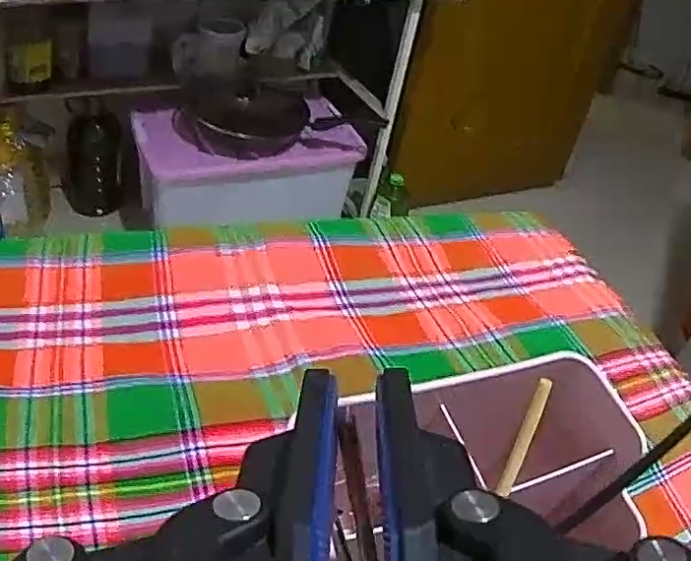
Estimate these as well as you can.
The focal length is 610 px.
> Which is more close to camera, the spot at (18, 28) or the spot at (171, 400)? Format: JSON
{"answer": "spot at (171, 400)"}
> What depth does the camera see the spot at (321, 171) at? (Unit: mm) Format: JSON
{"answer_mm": 1419}
> The spot at (677, 386) or the spot at (36, 199): which one is nearer the camera? Format: JSON
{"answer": "spot at (677, 386)"}
> Compare the depth of the spot at (54, 313) and the spot at (108, 524); which is closer to the camera? Format: JSON
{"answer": "spot at (108, 524)"}
